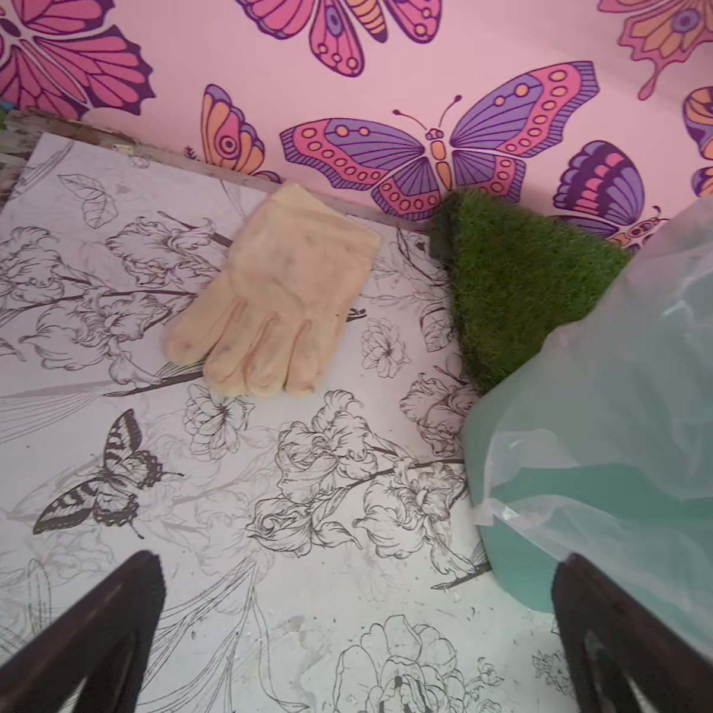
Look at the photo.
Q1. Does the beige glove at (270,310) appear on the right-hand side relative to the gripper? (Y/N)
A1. N.

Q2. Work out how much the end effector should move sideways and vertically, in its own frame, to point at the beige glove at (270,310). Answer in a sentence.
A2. Move the gripper 86 mm left and 54 mm down.

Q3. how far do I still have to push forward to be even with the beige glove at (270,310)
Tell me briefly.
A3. 297 mm ahead.

